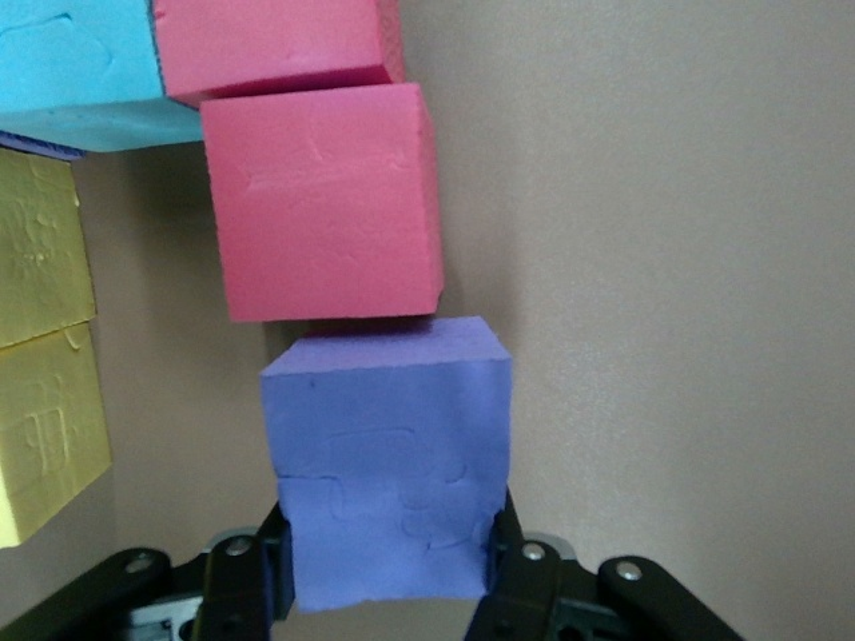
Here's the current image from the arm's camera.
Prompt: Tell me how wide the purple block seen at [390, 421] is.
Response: 5.6 centimeters

